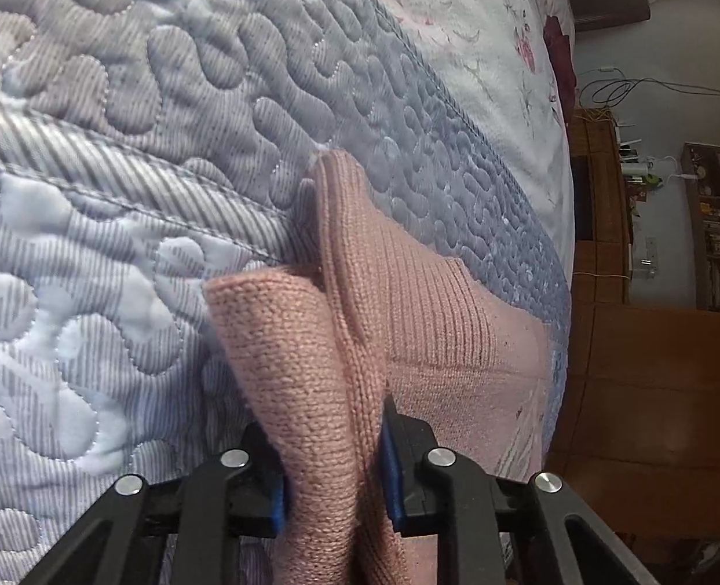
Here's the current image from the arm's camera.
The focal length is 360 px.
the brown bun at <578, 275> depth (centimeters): no brown bun visible
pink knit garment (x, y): <430, 311>
